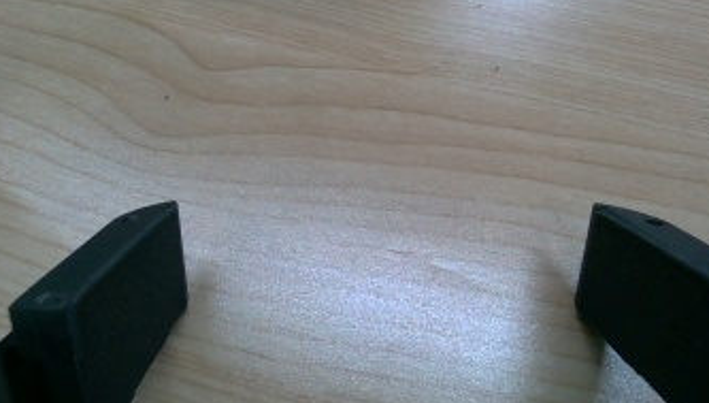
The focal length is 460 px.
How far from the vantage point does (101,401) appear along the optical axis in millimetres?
61

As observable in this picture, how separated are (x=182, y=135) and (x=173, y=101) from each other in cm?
1.2

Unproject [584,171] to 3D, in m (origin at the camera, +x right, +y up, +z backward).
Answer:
(0.058, 0.008, -0.118)

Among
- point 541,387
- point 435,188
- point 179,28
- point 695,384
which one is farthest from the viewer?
point 179,28

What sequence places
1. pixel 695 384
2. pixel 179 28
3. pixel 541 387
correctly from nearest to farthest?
1. pixel 695 384
2. pixel 541 387
3. pixel 179 28

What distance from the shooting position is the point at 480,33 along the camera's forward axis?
0.14m

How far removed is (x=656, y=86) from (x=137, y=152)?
5.64 inches

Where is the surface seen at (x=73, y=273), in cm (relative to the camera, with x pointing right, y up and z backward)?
(-3.8, -1.0, -6.1)

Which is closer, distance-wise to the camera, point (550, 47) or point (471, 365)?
point (471, 365)

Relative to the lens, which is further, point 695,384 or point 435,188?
point 435,188

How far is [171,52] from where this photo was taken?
0.13 meters

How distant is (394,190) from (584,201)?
46 millimetres

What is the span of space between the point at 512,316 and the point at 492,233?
19 millimetres

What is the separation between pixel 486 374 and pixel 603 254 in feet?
0.11

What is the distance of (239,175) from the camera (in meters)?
0.12

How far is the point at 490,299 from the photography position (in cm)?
10.2

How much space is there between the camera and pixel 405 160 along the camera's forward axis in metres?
0.12

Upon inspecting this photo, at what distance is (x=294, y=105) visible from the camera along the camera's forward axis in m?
0.12

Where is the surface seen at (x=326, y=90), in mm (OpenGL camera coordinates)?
(-8, 31, -128)

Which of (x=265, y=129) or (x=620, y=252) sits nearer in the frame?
(x=620, y=252)

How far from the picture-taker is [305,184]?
0.11 metres

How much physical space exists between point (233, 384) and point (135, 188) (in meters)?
0.05

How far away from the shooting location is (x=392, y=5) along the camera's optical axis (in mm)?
144
